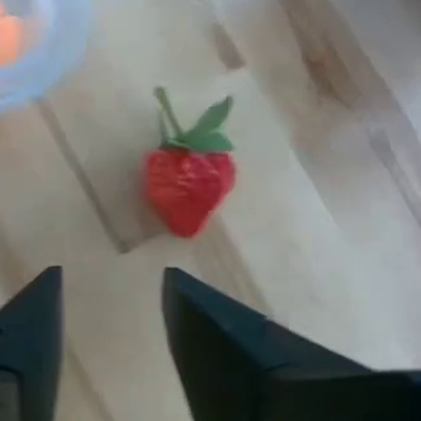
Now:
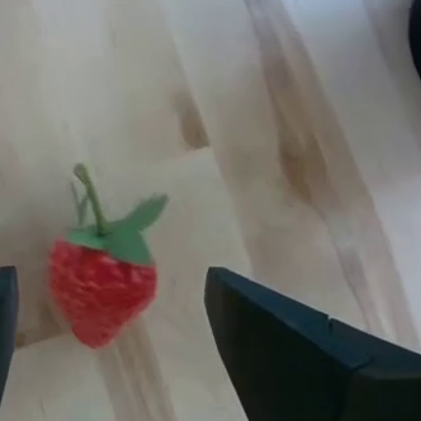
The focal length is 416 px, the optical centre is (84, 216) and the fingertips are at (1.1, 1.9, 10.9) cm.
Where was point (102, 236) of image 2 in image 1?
[183, 142]
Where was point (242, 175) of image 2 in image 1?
[276, 85]
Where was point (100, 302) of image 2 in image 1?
[195, 191]
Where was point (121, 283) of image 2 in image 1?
[212, 170]
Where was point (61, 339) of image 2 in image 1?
[160, 238]
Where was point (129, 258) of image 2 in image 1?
[213, 149]
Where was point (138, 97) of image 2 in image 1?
[180, 35]
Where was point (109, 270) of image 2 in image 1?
[200, 162]
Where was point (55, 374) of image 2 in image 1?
[160, 268]
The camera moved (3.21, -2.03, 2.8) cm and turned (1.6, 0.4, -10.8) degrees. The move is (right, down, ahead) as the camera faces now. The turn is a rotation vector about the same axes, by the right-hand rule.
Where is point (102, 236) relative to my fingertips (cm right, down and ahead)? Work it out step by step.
Match in image 1: (183, 142)
Lens distortion: small
With the camera's turn undone = (183, 142) rotated by (-1.6, -0.4, 10.8) degrees = (191, 173)
Disparity in x = 191 − 102 = 89 px
Pixels from centre = 191 − 84 = 107 px
Depth = (focal length × move right − pixels from centre × move ahead) ÷ disparity = (416 × 3.21 − 107 × 2.8) ÷ 89 = (1335.36 − 299.6) ÷ 89 = 1035.76 ÷ 89 = 11.6 cm
Right of the camera = (x − centre x) × depth ÷ focal length = (102 − 84) × 11.6 ÷ 416 = 0.5 cm
Down from the camera = (y − centre y) × depth ÷ focal length = (236 − 216) × 11.6 ÷ 416 = 0.6 cm
From the fingertips = (right, down, depth) − fingertips = (0.5, 0.6, 11.6) − (1.1, 1.9, 10.9) = (-0.6, -1.3, 0.7) cm
Between the fingers? maybe
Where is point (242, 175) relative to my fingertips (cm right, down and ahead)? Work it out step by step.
Match in image 1: (276, 85)
Lens distortion: small
With the camera's turn undone = (276, 85) rotated by (-1.6, -0.4, 10.8) degrees = (291, 135)
Disparity in x = 291 − 242 = 49 px
Pixels from centre = 291 − 84 = 207 px
Depth = (focal length × move right − pixels from centre × move ahead) ÷ disparity = (416 × 3.21 − 207 × 2.8) ÷ 49 = (1335.36 − 579.6) ÷ 49 = 755.76 ÷ 49 = 15.4 cm
Right of the camera = (x − centre x) × depth ÷ focal length = (242 − 84) × 15.4 ÷ 416 = 5.8 cm
Down from the camera = (y − centre y) × depth ÷ focal length = (175 − 216) × 15.4 ÷ 416 = -1.5 cm
From the fingertips = (right, down, depth) − fingertips = (5.8, -1.5, 15.4) − (1.1, 1.9, 10.9) = (4.7, -3.4, 4.5) cm
Between the fingers? no
